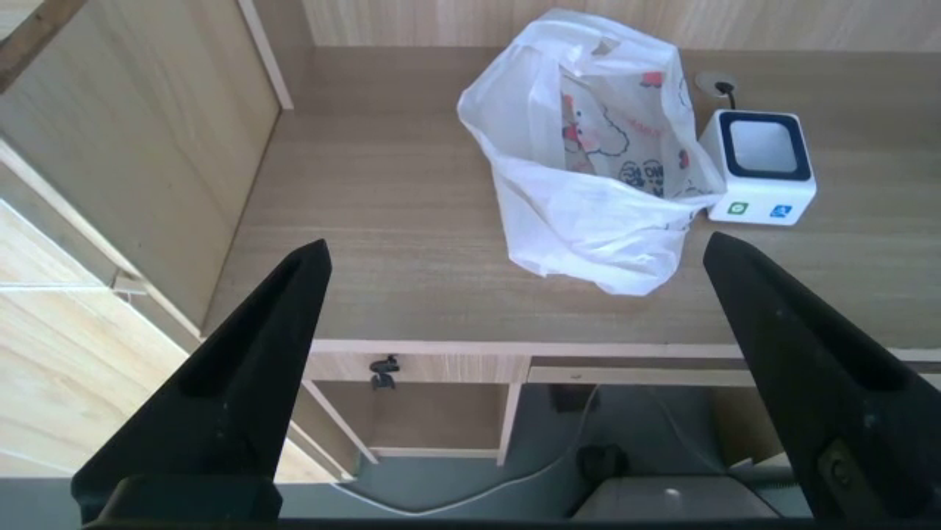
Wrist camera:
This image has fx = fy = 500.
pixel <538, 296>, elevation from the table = 0.0 inches
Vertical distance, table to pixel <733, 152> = 2.3 inches
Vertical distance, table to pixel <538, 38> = 4.1 inches
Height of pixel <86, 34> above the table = 8.8 inches
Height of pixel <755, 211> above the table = 0.8 inches
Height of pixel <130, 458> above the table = 12.9 inches
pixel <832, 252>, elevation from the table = 0.0 inches
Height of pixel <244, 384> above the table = 12.6 inches
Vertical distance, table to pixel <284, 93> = 1.0 inches
